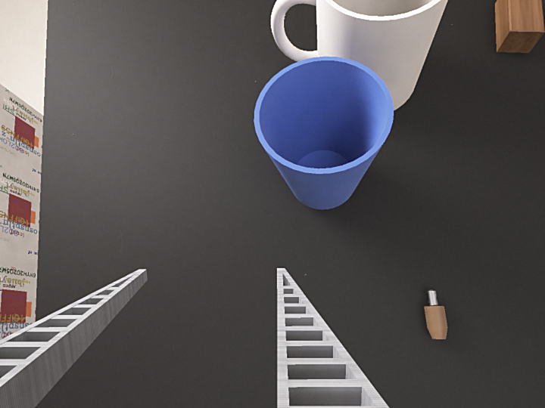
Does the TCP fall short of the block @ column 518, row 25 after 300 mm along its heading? Nope
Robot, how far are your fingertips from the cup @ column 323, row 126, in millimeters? Approximately 146 mm
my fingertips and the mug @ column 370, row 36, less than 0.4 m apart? Yep
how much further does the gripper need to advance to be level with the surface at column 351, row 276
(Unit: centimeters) Approximately 7.8 cm
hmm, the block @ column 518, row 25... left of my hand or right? Right
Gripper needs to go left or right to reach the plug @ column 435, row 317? Right
